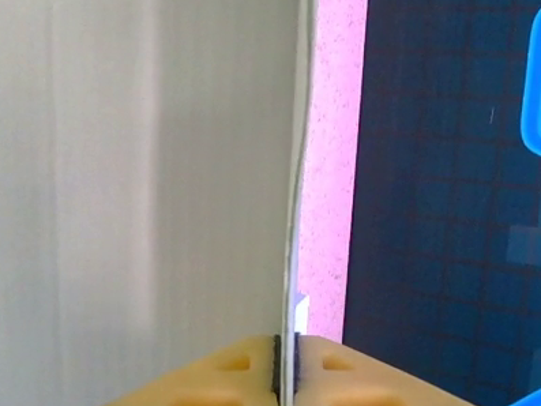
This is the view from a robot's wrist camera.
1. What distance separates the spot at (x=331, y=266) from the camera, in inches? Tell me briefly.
The camera is separated from the spot at (x=331, y=266) by 18.8 inches.
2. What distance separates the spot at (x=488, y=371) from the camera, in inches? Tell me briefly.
The camera is separated from the spot at (x=488, y=371) by 19.7 inches.
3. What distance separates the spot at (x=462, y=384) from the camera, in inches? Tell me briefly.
The camera is separated from the spot at (x=462, y=384) by 20.2 inches.
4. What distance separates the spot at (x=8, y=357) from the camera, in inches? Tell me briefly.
The camera is separated from the spot at (x=8, y=357) by 6.2 inches.
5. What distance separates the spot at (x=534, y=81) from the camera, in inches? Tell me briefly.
The camera is separated from the spot at (x=534, y=81) by 17.3 inches.
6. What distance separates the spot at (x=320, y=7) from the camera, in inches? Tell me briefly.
The camera is separated from the spot at (x=320, y=7) by 14.5 inches.
